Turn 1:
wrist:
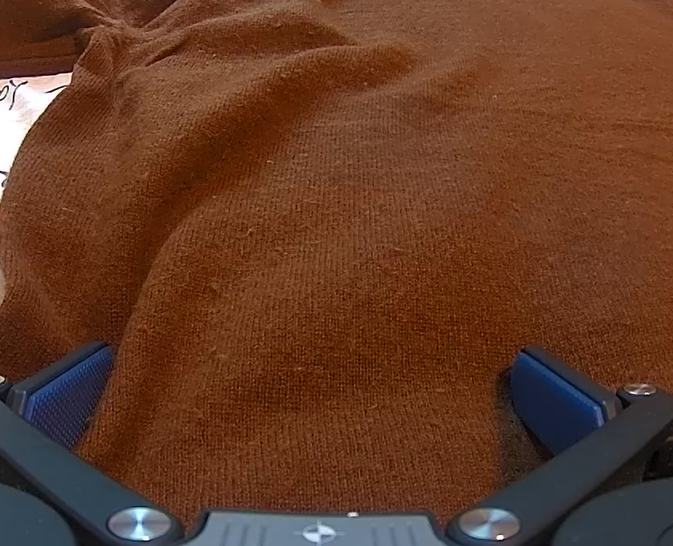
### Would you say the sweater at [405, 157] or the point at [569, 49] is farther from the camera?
the point at [569, 49]

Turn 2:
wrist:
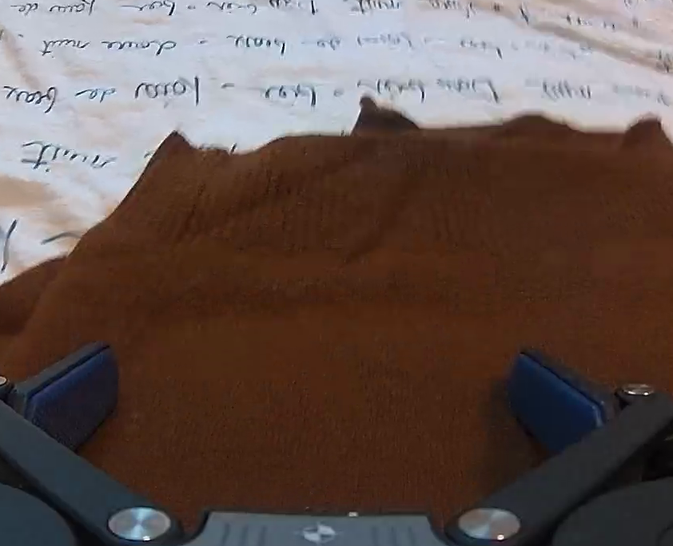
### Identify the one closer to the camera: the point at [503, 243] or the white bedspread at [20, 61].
the point at [503, 243]

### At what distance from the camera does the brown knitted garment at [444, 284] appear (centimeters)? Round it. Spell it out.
nineteen centimetres

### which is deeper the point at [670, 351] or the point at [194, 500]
the point at [670, 351]

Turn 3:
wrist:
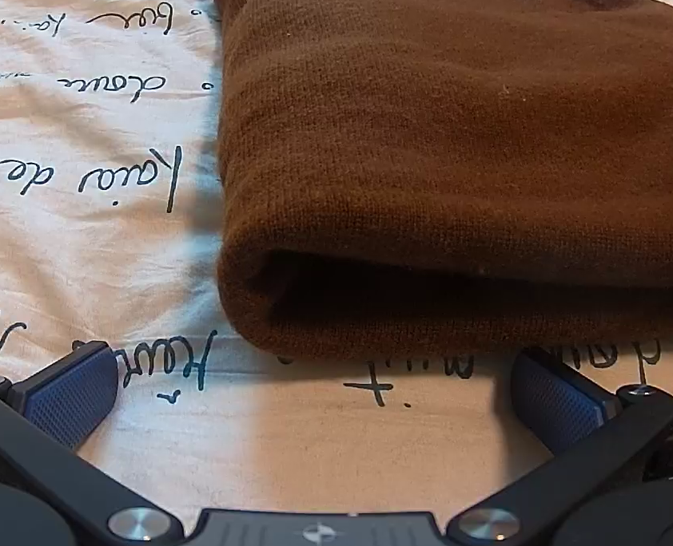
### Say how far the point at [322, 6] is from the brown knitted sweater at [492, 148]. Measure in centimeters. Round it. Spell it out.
eight centimetres

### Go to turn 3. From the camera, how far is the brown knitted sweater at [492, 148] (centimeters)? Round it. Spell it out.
fifteen centimetres

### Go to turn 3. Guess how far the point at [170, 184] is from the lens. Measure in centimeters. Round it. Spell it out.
eighteen centimetres

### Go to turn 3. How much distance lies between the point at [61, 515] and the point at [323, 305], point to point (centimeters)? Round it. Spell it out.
eight centimetres

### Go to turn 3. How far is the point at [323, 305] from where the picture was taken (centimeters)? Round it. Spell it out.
thirteen centimetres

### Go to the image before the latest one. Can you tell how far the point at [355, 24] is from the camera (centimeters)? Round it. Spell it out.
thirty-seven centimetres

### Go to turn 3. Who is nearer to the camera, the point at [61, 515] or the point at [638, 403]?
the point at [61, 515]

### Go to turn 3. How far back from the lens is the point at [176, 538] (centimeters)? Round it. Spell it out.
six centimetres

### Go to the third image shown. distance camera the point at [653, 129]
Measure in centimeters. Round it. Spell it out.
sixteen centimetres

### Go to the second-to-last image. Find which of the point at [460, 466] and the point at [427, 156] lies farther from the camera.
the point at [427, 156]

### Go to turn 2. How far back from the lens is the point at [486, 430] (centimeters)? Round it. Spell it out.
fifteen centimetres

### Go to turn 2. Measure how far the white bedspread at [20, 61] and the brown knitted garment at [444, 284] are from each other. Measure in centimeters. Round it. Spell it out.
twenty-eight centimetres

